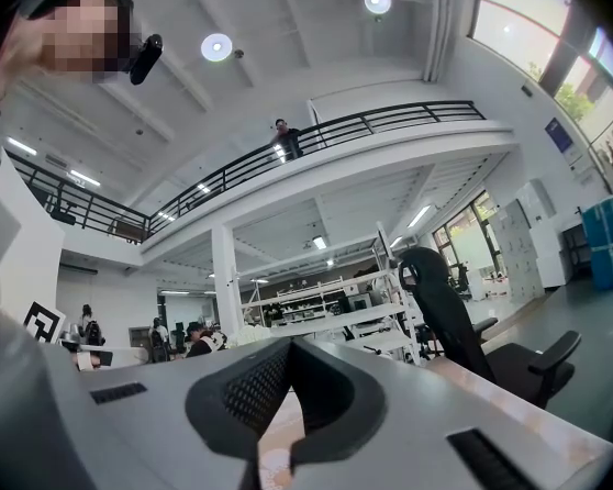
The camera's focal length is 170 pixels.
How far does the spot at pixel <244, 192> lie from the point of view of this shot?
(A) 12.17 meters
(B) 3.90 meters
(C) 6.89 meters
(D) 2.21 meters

D

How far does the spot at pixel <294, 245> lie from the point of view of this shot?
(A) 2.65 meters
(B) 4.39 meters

B

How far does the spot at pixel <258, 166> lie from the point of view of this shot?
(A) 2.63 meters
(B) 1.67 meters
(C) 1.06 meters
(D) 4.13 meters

A

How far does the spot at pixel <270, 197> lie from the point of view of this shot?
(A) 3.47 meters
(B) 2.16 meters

B

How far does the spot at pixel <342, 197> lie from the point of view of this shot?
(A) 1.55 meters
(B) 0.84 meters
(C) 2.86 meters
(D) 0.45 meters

C

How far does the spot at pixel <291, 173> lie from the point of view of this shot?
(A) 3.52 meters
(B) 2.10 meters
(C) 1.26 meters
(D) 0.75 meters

B

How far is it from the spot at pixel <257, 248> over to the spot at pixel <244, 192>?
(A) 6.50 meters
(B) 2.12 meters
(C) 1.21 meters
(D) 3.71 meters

B

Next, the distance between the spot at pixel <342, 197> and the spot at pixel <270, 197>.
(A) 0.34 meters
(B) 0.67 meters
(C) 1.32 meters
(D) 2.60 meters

C

